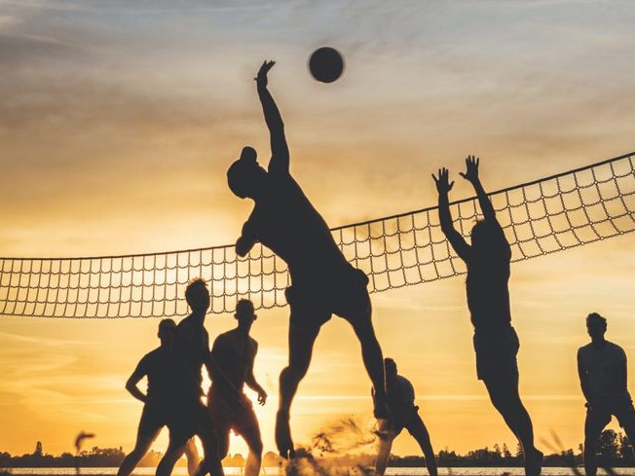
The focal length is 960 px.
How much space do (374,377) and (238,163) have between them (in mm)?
1733

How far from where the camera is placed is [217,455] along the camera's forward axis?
772cm

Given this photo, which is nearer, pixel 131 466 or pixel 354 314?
pixel 354 314

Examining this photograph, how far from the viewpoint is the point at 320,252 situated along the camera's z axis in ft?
20.8

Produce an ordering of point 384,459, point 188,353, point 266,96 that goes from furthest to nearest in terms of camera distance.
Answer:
point 384,459, point 188,353, point 266,96

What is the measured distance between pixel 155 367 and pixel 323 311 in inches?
82.0

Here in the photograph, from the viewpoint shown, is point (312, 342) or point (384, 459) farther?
point (384, 459)

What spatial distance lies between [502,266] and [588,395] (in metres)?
1.39

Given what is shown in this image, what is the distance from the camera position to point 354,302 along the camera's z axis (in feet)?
21.1

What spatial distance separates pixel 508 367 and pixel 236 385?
2.24 metres

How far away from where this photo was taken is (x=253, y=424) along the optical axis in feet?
26.2

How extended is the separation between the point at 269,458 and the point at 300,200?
3052 millimetres

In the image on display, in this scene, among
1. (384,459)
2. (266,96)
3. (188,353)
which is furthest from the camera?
(384,459)

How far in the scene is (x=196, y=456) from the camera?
932 centimetres

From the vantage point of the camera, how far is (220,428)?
809cm

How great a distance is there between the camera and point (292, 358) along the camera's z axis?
6.63m

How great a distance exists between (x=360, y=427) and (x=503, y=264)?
5.75 ft

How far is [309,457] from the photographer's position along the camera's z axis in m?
7.16

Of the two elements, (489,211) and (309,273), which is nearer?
(309,273)

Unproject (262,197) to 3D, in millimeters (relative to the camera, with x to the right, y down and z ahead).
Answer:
(-364, -271, 6341)

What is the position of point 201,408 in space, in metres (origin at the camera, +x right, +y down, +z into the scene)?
(-0.92, 1.35, 7.61)

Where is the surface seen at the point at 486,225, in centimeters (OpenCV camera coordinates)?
(136, -10, 769)

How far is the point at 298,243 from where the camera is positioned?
20.8 ft
